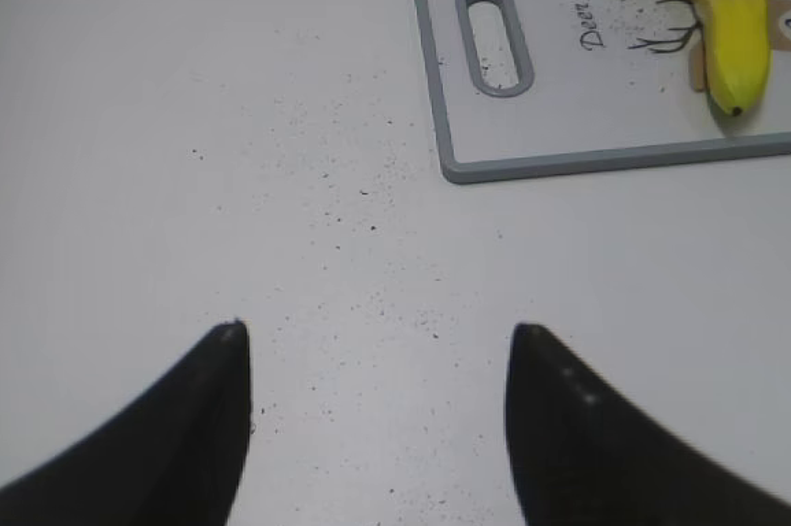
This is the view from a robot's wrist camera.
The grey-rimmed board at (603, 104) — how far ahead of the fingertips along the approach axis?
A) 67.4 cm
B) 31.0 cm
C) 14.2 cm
B
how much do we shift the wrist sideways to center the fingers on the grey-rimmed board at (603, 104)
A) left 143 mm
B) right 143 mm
B
